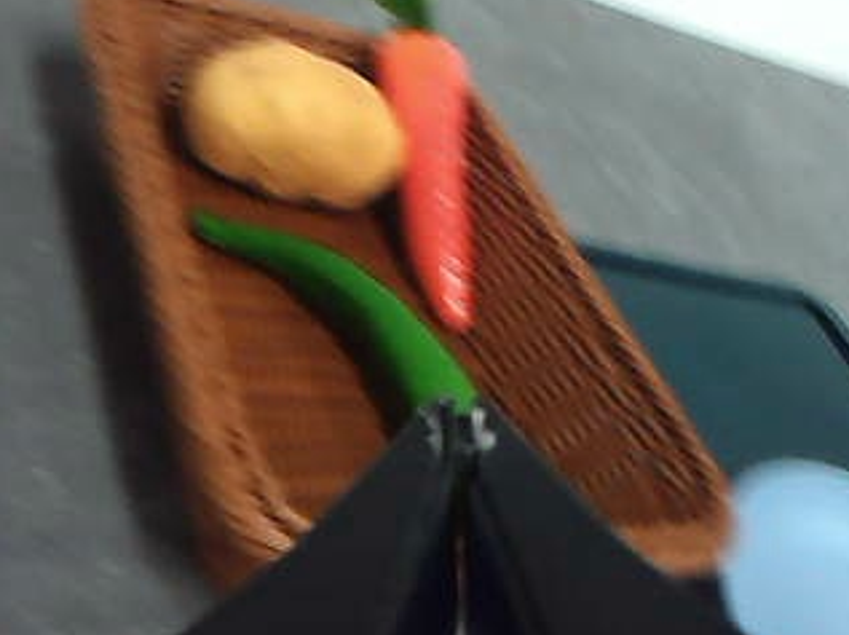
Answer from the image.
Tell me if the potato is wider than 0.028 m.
yes

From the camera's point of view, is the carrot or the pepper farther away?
the carrot

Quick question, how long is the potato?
0.095 m

